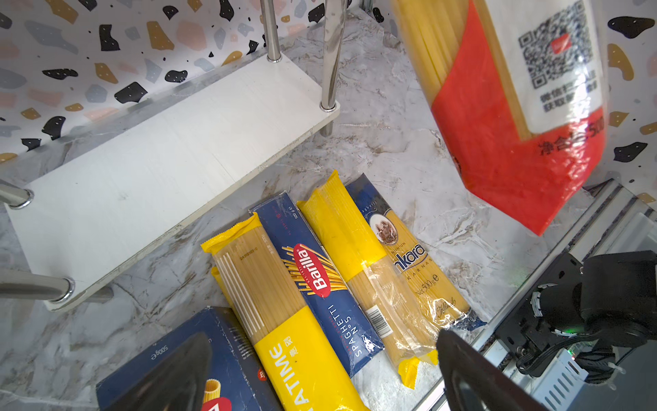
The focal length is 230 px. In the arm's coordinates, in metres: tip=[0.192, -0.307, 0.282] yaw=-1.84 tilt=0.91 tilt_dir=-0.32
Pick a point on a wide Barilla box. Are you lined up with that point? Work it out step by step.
Wide Barilla box: pixel (354, 340)
Going straight down, the gripper lands at: (315, 334)
Gap right in the picture ≈ 0.052 m
Gap up in the picture ≈ -0.007 m
Picture right, in the arm's axes = (cos(yaw), sin(yaw)) = (cos(-1.84), sin(-1.84)) = (-0.266, -0.964)
Picture up, in the arm's axes = (-sin(yaw), cos(yaw)) = (0.964, -0.266)
Move = gap right × picture right + gap up × picture up = 0.052 × (-0.266, -0.964) + (-0.007) × (0.964, -0.266) = (-0.021, -0.048) m
Target = tip + move = (0.192, -0.307) + (-0.021, -0.048) = (0.171, -0.355) m
Distance to move = √((-0.021)² + (-0.048)²) = 0.052 m
Lined up (within 0.02 m)? 0.052 ≥ 0.02, so no
